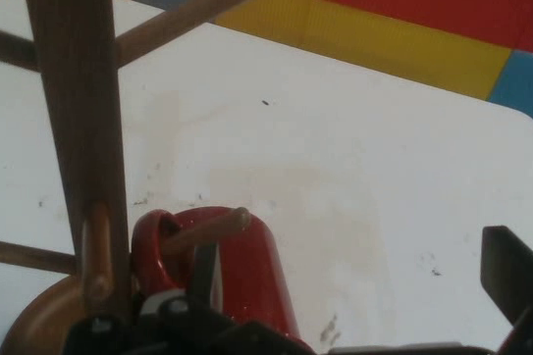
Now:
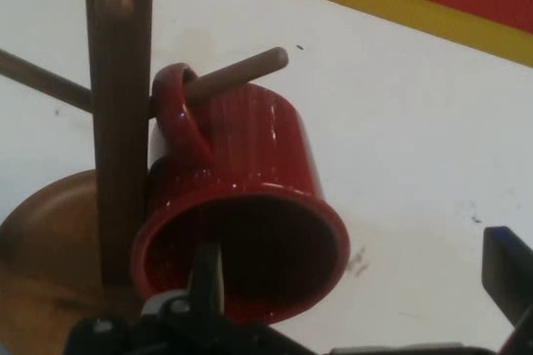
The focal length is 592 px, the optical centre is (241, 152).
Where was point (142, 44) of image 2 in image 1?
[121, 234]
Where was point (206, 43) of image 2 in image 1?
[176, 108]
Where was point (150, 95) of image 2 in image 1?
[131, 252]
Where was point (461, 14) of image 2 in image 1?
[419, 27]
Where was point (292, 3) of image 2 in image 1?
[254, 53]
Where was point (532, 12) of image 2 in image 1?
[485, 23]
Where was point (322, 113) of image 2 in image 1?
[290, 173]
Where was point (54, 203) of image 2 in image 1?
[49, 311]
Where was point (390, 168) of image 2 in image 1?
[356, 226]
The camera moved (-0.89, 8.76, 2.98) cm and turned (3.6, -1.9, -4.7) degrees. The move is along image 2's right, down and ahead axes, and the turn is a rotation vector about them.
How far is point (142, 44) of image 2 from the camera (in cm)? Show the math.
In image 1: (121, 234)
Lens distortion: small
With the camera's turn undone = (121, 234) rotated by (-3.6, 1.9, 4.7) degrees = (132, 262)
Shift in y = 262 - 44 = 218 px
Pixels from centre = 262 - 152 = 110 px
Depth = (focal length × move down - pixels from centre × move ahead) / shift = (592 × 8.76 - 110 × 2.98) / 218 = (5185.92 - 327.8) / 218 = 4858.12 / 218 = 22.3 cm
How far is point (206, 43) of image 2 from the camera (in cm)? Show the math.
In image 1: (176, 108)
Lens distortion: small
With the camera's turn undone = (176, 108) rotated by (-3.6, 1.9, 4.7) degrees = (198, 141)
Shift in y = 141 - 43 = 98 px
Pixels from centre = 141 - 152 = -11 px
Depth = (focal length × move down - pixels from centre × move ahead) / shift = (592 × 8.76 - (-11) × 2.98) / 98 = (5185.92 - (-32.78)) / 98 = 5218.7 / 98 = 53.3 cm
